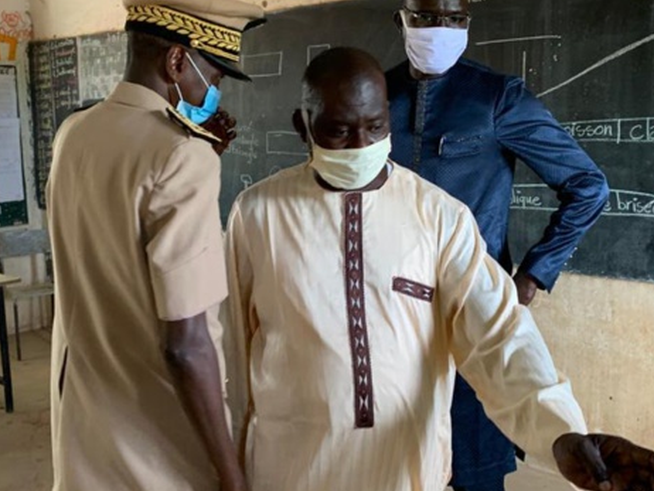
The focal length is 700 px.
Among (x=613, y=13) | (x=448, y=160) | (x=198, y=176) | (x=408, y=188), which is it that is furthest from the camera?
(x=613, y=13)

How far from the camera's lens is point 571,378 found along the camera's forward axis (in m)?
3.00

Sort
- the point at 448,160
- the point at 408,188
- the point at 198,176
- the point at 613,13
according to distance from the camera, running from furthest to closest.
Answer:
the point at 613,13 > the point at 448,160 > the point at 408,188 > the point at 198,176

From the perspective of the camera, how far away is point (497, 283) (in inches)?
50.6

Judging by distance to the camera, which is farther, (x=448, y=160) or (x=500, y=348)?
(x=448, y=160)

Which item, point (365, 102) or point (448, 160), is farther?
point (448, 160)

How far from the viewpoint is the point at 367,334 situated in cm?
128

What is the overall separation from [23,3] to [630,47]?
14.0 ft

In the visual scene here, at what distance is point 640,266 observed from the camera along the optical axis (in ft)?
9.05

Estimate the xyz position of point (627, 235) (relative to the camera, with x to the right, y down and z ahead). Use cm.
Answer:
(115, -4, 276)

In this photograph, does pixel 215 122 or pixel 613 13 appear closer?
pixel 215 122

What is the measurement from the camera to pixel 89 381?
48.8 inches

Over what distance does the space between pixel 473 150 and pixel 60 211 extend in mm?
1018

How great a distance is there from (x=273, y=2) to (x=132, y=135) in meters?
2.79

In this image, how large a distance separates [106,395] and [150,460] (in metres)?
0.14

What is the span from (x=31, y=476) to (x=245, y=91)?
7.43ft

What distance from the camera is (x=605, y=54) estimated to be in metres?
2.70

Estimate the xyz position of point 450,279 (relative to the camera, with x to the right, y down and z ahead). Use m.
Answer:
(0.23, 0.06, 1.31)

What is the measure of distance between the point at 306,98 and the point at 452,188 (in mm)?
600

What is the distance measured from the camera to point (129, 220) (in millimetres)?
1131

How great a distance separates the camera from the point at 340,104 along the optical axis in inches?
49.9

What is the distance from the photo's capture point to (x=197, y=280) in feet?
3.69

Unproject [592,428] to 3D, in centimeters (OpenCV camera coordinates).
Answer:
(110, 76, 300)
